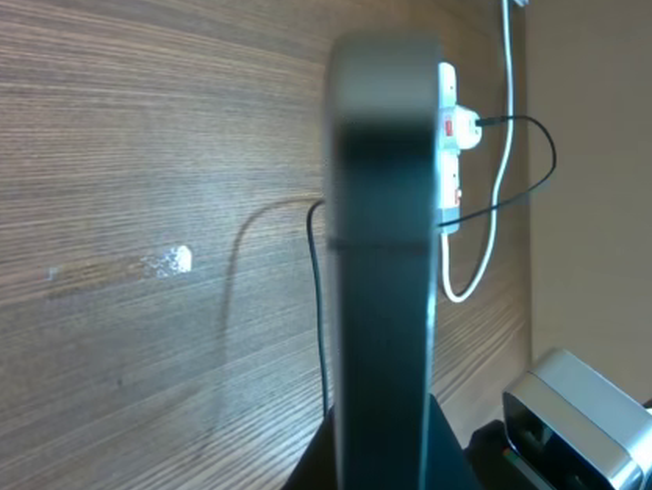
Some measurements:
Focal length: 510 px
For this image, determine the depth of pixel x=533, y=238. [cm]
92.5cm
the camera and pixel x=216, y=230 less than 77cm apart?
yes
Depth of pixel x=488, y=475 from the viewer (cm)?
18.4cm
Identify the one closer to the camera: pixel x=601, y=417 or pixel x=366, y=127.
pixel x=366, y=127
Please tell me whether pixel x=286, y=381 or pixel x=366, y=146 is farther from the camera.
pixel x=286, y=381
Say how far pixel x=366, y=146 is from pixel x=601, y=417. [cm]
12.3cm
